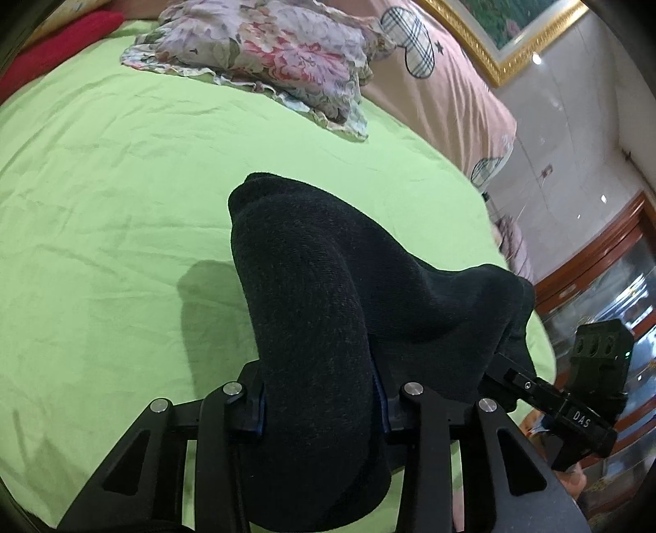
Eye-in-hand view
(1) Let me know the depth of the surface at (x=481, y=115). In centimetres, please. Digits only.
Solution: 59.2
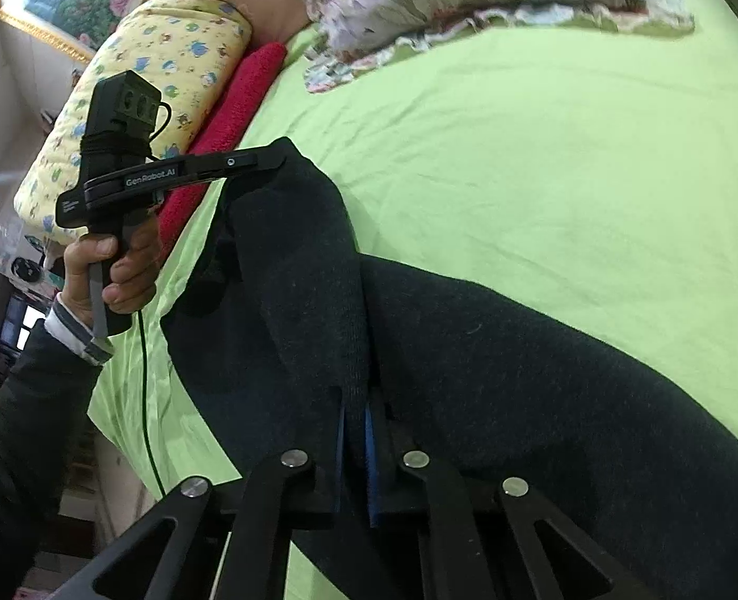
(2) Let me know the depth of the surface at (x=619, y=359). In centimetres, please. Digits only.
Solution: 9.1
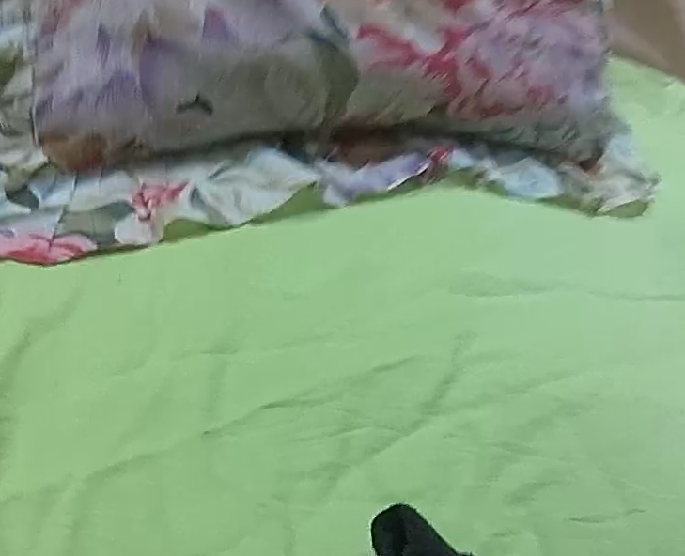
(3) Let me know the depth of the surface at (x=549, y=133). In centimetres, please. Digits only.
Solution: 35.5
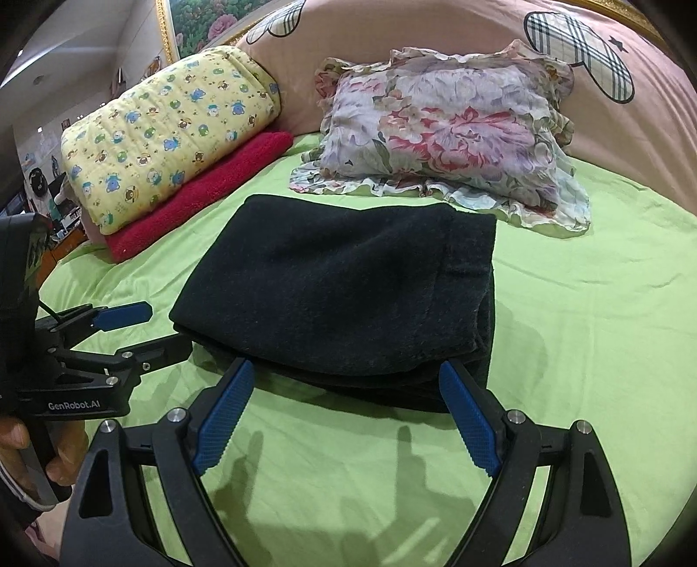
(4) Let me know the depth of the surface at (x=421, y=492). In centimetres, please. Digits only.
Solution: 12.2
